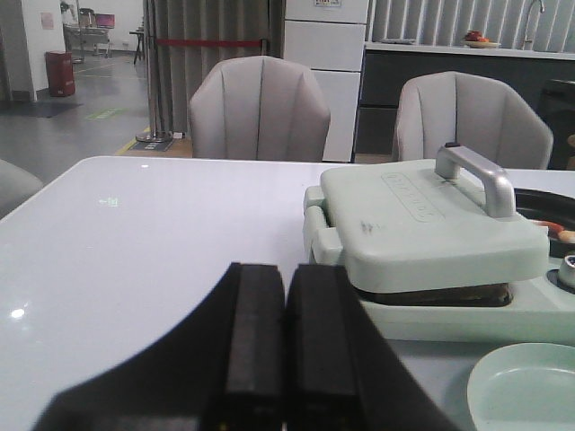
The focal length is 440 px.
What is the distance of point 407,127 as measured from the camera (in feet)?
4.35

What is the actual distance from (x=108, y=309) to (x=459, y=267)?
33.1cm

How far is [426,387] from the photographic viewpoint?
0.36 metres

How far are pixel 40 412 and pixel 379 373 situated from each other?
13.20 inches

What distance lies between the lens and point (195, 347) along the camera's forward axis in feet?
0.25

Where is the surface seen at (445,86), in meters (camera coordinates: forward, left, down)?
(1.413, -0.501, -0.348)

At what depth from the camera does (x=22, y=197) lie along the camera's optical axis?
0.71 meters

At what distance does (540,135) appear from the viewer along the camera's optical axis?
133.0 cm

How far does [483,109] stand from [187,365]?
1.51 meters

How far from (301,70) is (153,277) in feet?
4.10

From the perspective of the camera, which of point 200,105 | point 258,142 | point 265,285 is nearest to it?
point 265,285

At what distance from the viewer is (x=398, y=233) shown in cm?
38.4

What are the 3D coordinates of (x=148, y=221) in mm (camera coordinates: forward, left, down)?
(633, 200, 37)

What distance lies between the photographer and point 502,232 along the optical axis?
0.37 m

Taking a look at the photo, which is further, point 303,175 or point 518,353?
point 303,175

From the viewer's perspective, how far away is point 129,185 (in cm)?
76.4

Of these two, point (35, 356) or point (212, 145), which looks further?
point (212, 145)

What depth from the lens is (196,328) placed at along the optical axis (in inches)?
3.23

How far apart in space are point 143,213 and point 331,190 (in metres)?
0.31

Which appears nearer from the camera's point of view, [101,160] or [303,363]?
[303,363]

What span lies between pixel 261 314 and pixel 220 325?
0.42 inches

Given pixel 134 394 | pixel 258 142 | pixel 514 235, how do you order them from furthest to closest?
pixel 258 142, pixel 514 235, pixel 134 394

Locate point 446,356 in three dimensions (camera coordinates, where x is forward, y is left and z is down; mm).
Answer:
(392, -140, 143)
